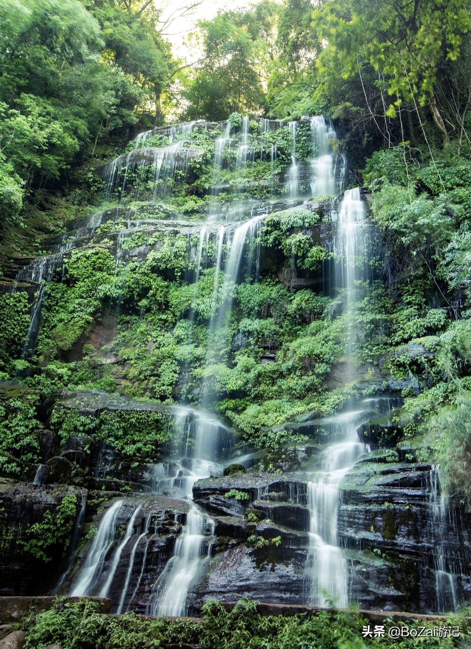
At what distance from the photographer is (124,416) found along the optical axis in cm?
1121

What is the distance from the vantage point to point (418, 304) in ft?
40.8

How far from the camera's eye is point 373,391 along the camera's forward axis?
35.8ft

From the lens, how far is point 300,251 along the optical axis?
14055mm

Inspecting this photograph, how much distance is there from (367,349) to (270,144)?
45.2 feet

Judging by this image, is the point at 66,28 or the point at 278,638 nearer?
the point at 278,638

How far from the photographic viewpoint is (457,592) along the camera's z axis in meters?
5.98

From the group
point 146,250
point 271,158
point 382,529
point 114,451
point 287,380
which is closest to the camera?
point 382,529

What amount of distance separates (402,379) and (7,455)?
31.3ft

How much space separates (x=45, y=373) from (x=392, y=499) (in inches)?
428

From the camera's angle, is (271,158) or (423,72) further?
(271,158)

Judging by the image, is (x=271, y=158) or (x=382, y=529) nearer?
(x=382, y=529)

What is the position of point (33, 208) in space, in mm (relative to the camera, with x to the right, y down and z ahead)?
(-9573, -5511, 20031)

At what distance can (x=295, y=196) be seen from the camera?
18953 millimetres

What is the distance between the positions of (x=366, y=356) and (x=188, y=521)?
271 inches

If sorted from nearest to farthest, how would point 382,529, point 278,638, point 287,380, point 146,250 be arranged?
point 278,638, point 382,529, point 287,380, point 146,250

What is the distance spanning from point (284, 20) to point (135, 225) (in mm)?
10586

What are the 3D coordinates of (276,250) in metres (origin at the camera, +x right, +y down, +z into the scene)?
(1.46, -2.62, 15.02)

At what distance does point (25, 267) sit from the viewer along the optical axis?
1532cm

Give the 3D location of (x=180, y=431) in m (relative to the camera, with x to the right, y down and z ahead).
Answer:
(-1.50, 2.90, 11.54)

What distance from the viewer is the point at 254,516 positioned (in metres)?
7.30

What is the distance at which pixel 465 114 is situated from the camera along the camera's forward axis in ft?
51.4

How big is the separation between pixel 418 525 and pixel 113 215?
54.4 feet
